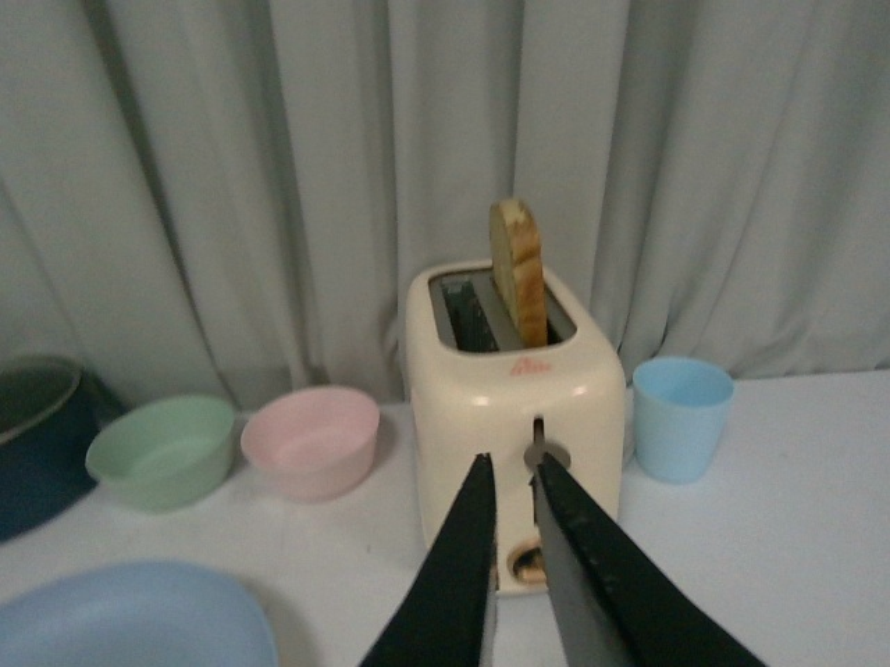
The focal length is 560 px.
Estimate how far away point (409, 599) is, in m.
0.064
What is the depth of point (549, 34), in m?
0.389
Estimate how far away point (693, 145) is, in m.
0.431
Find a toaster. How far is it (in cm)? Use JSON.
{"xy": [515, 403], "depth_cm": 29.9}
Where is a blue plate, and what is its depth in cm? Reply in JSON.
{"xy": [127, 617], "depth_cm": 36.2}
